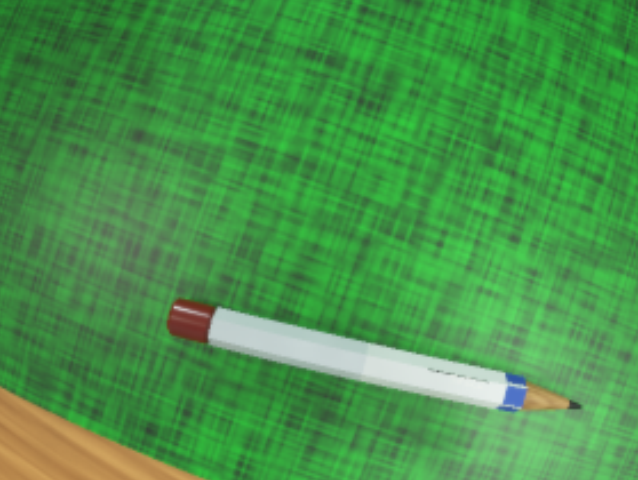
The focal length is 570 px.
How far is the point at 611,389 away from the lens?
15.2 centimetres

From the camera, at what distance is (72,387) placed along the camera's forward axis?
15.5 cm

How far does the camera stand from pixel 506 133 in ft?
0.511

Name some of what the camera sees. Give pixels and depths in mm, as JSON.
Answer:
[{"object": "pencil", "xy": [360, 360], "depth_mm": 144}]

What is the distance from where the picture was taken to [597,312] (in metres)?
0.153

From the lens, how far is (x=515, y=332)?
0.153 meters

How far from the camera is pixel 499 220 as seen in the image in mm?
155

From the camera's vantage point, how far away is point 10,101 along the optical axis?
0.524 feet

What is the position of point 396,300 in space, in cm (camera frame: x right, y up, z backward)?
(2.1, -1.7, -15.4)

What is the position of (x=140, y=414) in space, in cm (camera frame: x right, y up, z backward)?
(-5.3, -5.1, -15.4)

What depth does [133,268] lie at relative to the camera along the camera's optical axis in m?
0.156
